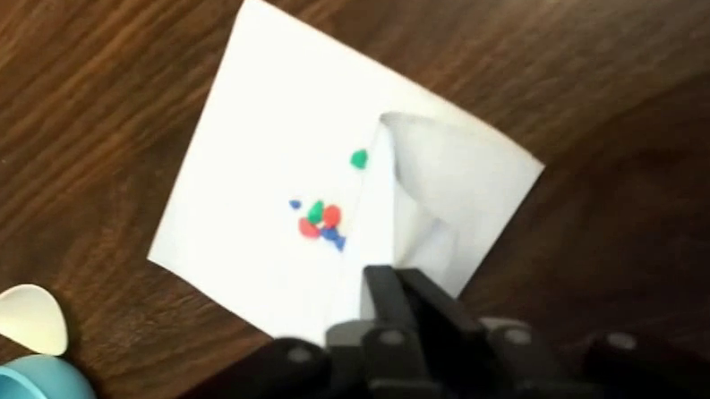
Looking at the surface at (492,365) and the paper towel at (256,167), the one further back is the paper towel at (256,167).
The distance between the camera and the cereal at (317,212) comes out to 25 centimetres.
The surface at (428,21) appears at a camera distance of 22 centimetres.
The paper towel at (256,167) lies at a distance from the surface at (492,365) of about 15 centimetres.
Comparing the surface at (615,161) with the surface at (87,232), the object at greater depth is the surface at (87,232).
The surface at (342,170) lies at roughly 24 centimetres from the camera.
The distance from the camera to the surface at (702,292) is 22 centimetres.
